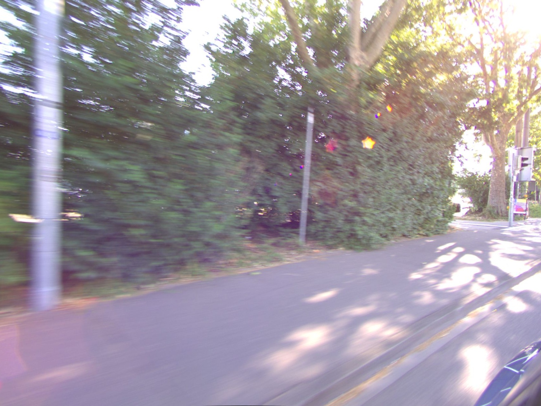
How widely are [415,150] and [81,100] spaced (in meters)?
8.36

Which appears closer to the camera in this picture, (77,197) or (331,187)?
(77,197)

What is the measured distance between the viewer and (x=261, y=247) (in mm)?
6630

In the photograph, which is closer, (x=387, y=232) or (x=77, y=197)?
(x=77, y=197)

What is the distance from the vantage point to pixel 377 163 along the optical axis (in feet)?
28.9

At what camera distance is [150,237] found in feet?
15.0

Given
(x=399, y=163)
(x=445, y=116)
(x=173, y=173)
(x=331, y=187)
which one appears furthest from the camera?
(x=445, y=116)

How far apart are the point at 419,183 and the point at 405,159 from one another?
0.76 m

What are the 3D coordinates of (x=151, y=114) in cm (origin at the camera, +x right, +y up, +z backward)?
(-158, 113, -433)

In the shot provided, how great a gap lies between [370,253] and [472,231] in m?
6.65

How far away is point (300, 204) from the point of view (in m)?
7.55

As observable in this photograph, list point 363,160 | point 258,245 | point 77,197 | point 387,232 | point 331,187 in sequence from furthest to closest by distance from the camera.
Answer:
point 387,232, point 363,160, point 331,187, point 258,245, point 77,197

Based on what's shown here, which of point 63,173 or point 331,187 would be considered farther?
point 331,187

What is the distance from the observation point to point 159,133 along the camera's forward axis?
4.87 metres

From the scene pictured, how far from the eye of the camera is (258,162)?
25.3ft

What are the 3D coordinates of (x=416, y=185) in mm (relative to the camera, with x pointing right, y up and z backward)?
(4210, 474, -10069)

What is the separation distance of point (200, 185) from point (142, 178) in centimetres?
104

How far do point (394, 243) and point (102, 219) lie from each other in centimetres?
693

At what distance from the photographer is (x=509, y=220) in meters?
18.6

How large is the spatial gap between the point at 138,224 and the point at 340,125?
17.1ft

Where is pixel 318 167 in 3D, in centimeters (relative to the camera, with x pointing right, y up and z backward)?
(111, 80, -802)

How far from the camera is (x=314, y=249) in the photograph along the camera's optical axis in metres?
7.39

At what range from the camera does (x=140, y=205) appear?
13.8 feet
